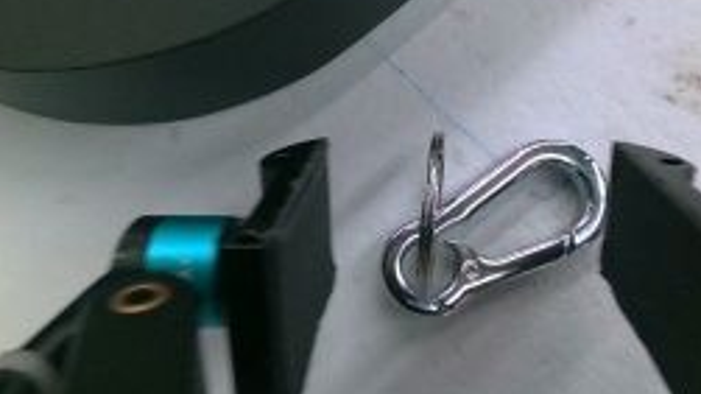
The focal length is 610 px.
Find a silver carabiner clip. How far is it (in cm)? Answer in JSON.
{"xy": [481, 272], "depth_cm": 12.0}
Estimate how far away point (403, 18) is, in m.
0.139
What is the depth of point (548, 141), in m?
0.130
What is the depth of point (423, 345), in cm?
12.0
